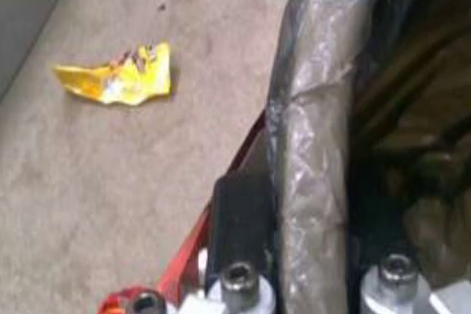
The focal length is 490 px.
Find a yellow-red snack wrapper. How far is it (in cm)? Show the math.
Pixel: (137, 77)
Endpoints: (70, 91), (169, 68)
Apparent span = √((169 − 70)² + (91 − 68)²) = 102 px
Real span ≈ 18.0 cm
Distance from the camera = focal length × real span / apparent span = 490 × 18.0 / 102 = 86.5 cm
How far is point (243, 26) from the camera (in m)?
0.909
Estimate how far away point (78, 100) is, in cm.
87.8
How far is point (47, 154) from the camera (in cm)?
82.2
